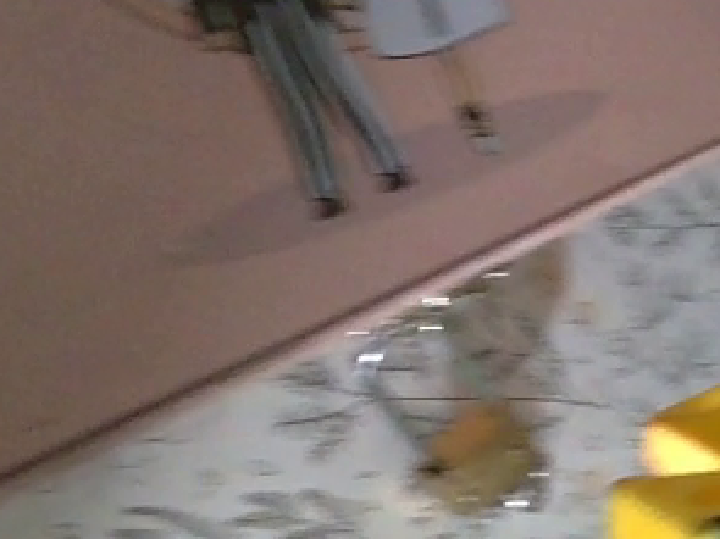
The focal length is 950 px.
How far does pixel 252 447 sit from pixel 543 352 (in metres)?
0.100

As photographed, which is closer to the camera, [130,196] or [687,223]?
[130,196]

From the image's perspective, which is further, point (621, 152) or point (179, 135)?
point (621, 152)

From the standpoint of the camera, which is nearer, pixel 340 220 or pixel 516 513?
pixel 340 220

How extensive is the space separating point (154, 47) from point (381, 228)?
47 millimetres

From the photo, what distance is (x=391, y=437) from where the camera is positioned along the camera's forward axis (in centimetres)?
25.8

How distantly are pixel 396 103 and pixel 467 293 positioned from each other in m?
0.113

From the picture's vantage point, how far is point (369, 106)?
0.571 ft

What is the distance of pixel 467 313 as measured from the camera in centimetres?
27.9

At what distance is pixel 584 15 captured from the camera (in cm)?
20.7

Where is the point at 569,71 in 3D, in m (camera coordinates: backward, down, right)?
(-0.201, -0.042, 0.045)

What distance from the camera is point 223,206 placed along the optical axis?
0.156 m

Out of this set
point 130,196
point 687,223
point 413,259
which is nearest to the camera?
point 130,196

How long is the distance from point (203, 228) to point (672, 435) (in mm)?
138

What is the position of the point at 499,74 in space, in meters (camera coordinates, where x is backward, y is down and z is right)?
(-0.191, -0.039, 0.028)

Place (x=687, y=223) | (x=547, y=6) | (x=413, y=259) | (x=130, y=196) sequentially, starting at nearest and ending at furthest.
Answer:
(x=130, y=196) → (x=413, y=259) → (x=547, y=6) → (x=687, y=223)

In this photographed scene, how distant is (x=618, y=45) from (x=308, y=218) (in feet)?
0.299

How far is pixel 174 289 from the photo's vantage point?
149mm

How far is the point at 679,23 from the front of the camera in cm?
22.3

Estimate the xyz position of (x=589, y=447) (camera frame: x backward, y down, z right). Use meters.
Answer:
(-0.290, 0.056, 0.072)

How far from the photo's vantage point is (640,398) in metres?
0.305

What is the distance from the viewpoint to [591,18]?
20.8cm

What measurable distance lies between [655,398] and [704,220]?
0.244 ft
